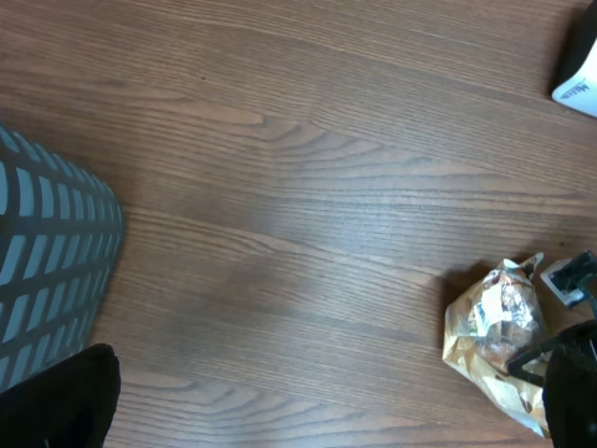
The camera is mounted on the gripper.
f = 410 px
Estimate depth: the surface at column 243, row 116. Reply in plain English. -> Roughly 429 mm.
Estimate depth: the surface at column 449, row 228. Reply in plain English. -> Roughly 433 mm.
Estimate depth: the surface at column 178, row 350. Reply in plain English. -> Roughly 423 mm.
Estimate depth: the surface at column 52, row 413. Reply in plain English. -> Roughly 77 mm.
